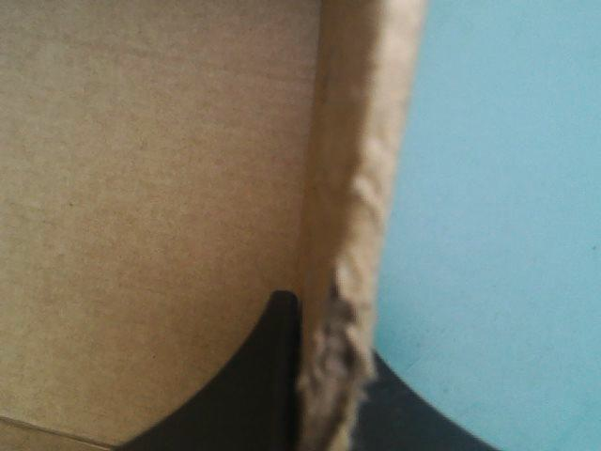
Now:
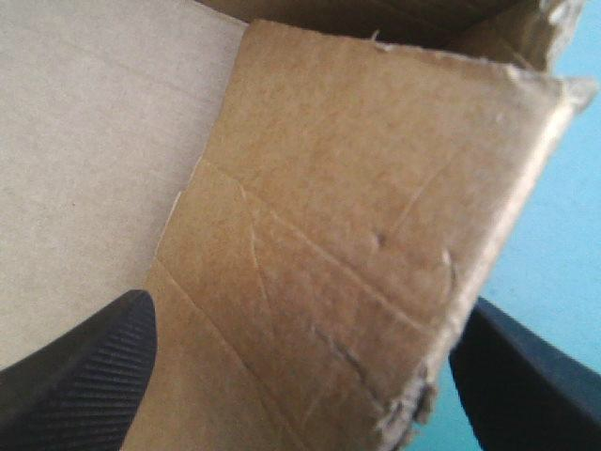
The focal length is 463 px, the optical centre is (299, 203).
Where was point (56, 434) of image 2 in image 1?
on the gripper
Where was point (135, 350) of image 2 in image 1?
on the gripper
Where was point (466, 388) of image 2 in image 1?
on the gripper
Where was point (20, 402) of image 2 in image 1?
on the gripper
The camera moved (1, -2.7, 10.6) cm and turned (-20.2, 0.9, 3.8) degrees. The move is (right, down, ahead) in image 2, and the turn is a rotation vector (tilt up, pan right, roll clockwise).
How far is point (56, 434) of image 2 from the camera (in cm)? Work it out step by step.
In image 1: it moves with the camera, so can't triangulate
Depth by eye: about 7.6 cm
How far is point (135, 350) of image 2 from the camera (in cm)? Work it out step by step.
In image 1: it moves with the camera, so can't triangulate
Depth by eye: about 10.8 cm
